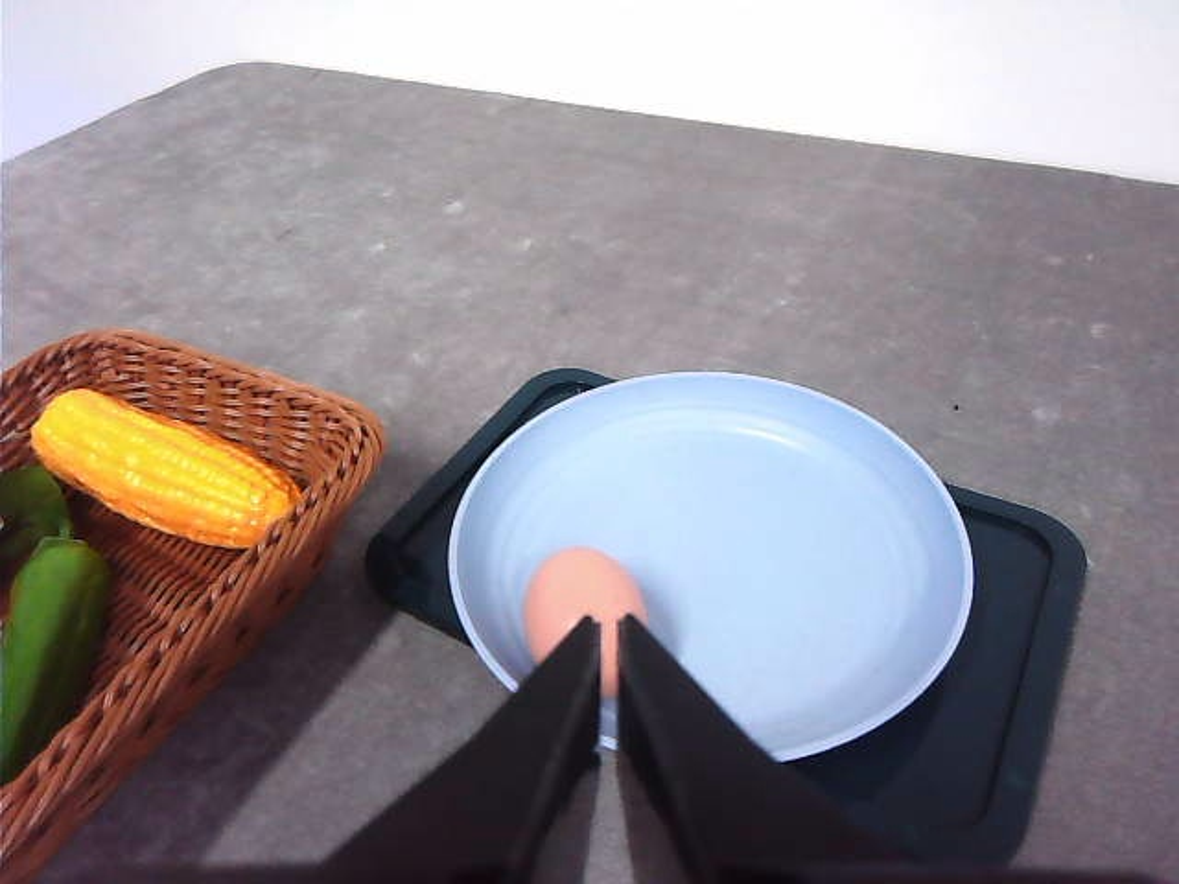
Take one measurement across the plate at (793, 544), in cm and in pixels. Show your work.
Physical size: about 19.6 cm
Edge pixels: (468, 487), (967, 620)
Apparent size = sqrt((967 - 468)^2 + (620 - 487)^2) = 516 px
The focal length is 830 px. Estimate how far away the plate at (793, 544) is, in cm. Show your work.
Depth = focal length * physical size / apparent size = 830 * 19.6 / 516 = 31.5 cm
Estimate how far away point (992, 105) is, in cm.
58.6
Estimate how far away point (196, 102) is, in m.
0.79
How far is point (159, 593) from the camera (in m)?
0.34
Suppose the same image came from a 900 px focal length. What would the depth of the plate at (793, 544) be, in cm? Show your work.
Depth = focal length * physical size / apparent size = 900 * 19.6 / 516 = 34.2 cm
